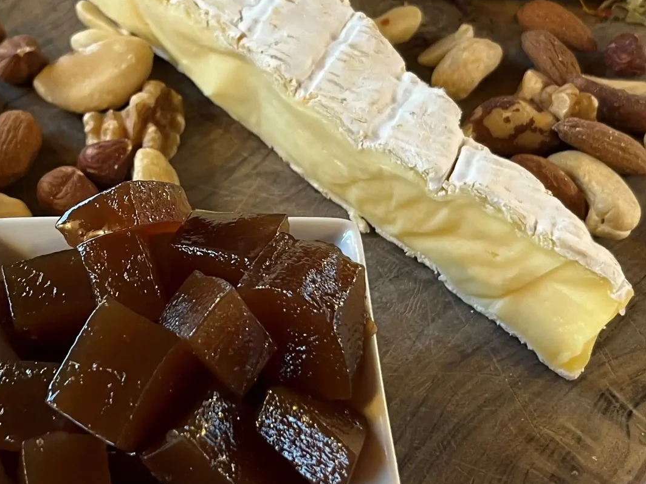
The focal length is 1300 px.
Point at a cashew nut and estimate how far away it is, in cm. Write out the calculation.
Position in the image: (96, 74)
Endpoints: (38, 95), (151, 56)
Apparent span = √((151 - 38)² + (95 - 56)²) = 120 px
Physical span ≈ 2.9 cm
Depth = focal length · physical span / apparent span = 1300 · 2.9 / 120 = 31.4 cm
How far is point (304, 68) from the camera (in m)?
0.297
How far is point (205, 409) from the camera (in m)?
0.220
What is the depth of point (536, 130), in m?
0.316
